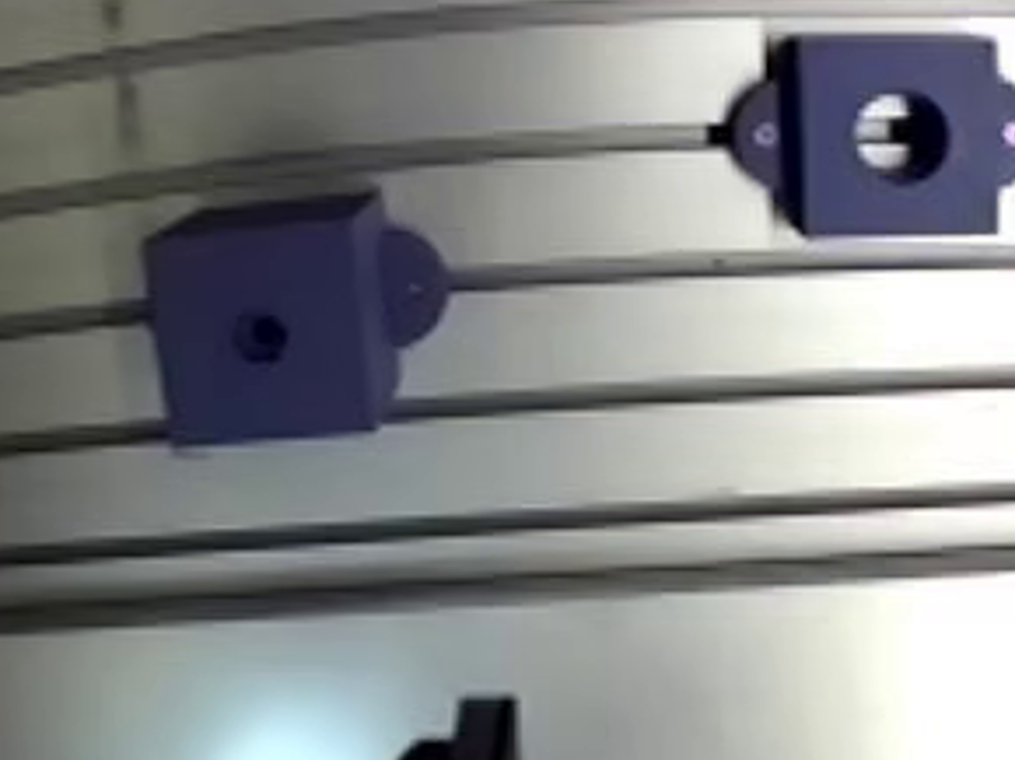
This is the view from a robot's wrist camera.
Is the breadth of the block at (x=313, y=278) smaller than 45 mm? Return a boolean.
False
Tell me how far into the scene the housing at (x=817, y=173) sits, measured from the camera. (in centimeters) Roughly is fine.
About 47 cm.
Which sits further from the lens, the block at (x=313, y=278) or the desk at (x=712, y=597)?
The desk sits farther back.
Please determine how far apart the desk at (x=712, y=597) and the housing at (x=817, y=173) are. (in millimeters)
I get 176 mm.
